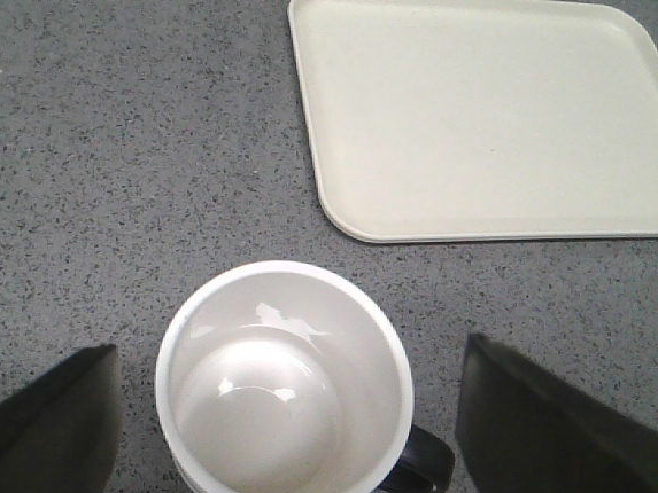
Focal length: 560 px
(1) The plate at (x=474, y=116) doesn't move. Which way, right or left, does the mug at (x=283, y=392) need to travel in the image to reach it?
Solution: right
(2) Would going 20 centimetres forward take the gripper's fingertips beyond the mug at (x=283, y=392)? (Y/N)
Solution: Y
(3) In the photo, compared with the mug at (x=283, y=392), is the plate at (x=474, y=116) down or up?
Solution: up
